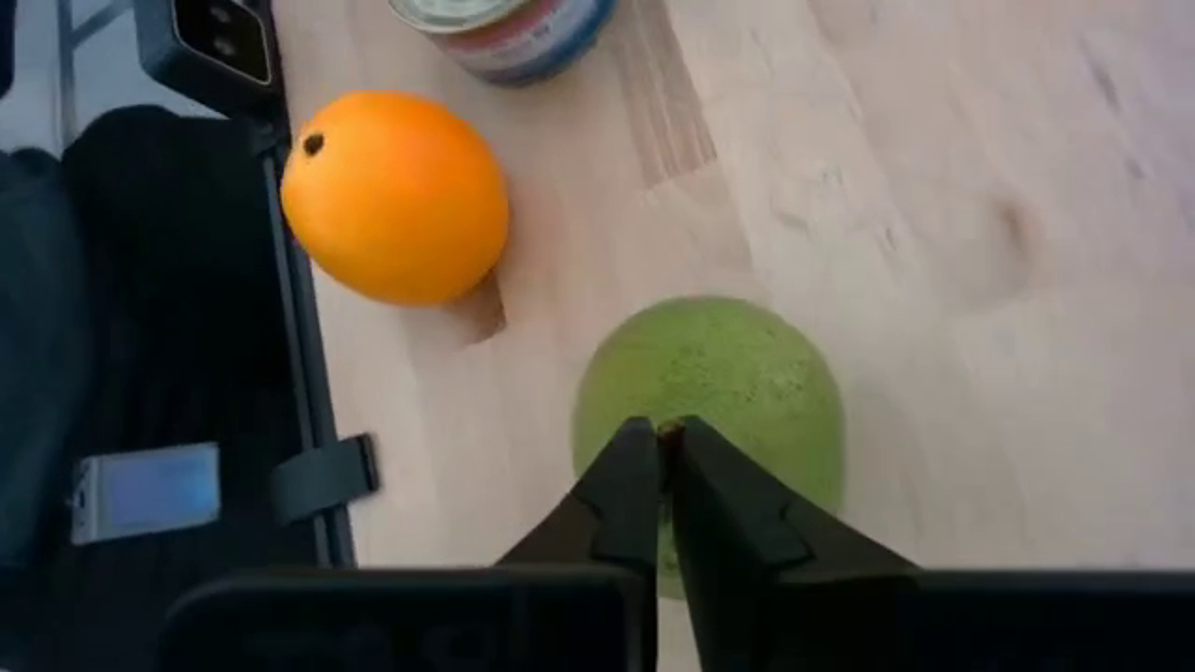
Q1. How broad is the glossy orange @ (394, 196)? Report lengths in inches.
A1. 3.0 inches.

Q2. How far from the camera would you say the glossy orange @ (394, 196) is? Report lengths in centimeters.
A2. 18.4 centimeters.

